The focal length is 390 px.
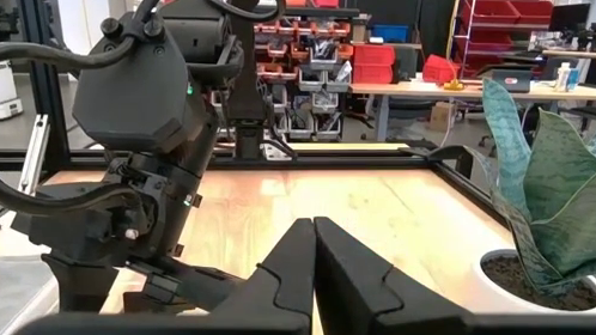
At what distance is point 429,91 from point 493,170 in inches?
86.02

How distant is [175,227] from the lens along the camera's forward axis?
262 mm

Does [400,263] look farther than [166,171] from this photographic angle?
Yes

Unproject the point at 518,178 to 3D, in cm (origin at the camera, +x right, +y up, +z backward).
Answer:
(15.9, -0.8, -28.9)

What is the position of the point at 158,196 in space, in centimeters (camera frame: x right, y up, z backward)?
(-9.2, -1.9, -24.9)

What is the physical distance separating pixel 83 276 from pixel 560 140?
0.306m

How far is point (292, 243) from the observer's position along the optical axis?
0.284 ft

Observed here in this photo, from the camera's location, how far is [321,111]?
224.6 cm

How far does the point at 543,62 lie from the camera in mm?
3620

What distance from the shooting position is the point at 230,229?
1.633 feet

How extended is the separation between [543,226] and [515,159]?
0.066m

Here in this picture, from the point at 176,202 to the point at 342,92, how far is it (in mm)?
2026

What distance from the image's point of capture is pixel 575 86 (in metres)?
2.665

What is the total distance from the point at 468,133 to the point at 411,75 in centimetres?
118.4

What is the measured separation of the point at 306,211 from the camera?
1.843 ft

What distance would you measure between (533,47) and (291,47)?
272.9cm

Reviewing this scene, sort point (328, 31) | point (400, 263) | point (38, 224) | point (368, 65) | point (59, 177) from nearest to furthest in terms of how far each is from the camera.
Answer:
point (38, 224) → point (400, 263) → point (59, 177) → point (328, 31) → point (368, 65)

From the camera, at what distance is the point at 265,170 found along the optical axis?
70.7 cm

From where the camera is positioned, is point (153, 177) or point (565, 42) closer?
point (153, 177)

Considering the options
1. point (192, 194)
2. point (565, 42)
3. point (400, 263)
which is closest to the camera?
point (192, 194)

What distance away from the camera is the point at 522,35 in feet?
12.205

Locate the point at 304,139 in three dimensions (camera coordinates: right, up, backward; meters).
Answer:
(0.033, 0.162, -2.257)

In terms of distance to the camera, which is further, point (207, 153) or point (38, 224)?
point (207, 153)
